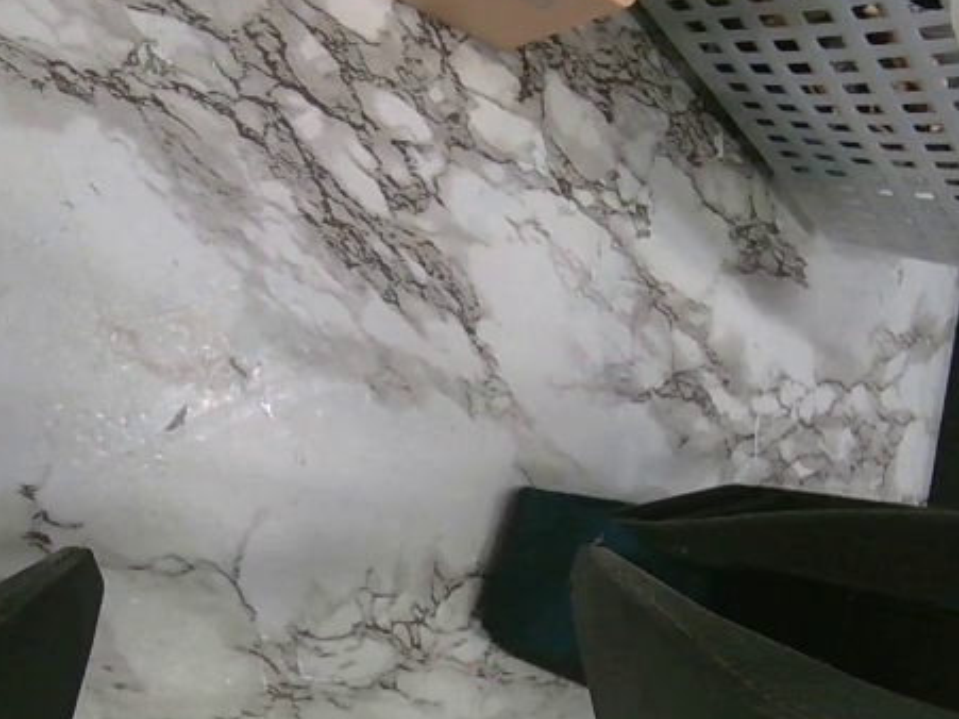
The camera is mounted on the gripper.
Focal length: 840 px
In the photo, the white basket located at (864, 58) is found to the right of the gripper.
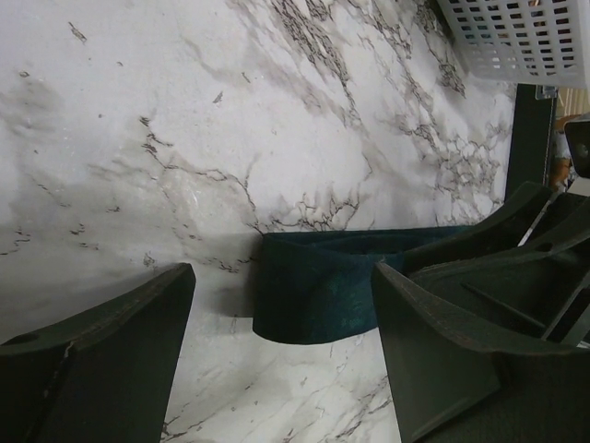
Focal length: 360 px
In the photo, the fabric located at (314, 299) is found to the right of the gripper.
